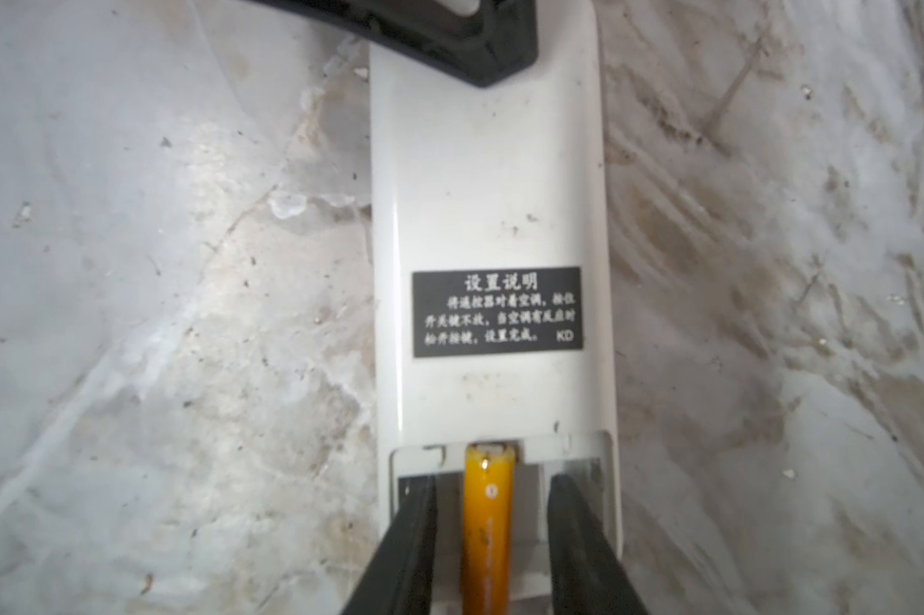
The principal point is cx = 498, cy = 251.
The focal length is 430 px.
Input: Tell me the x, y, z offset in millimeters from the gripper's fingertips to the thin orange cylindrical battery, along camera axes x right, y down, z forward.
Output: (0, -11, -7)
Input: Can you work out the 3D position of the black label relative to the camera? Please use x right, y down, z forward and give the numbers in millimeters.
Output: (-3, 11, 91)
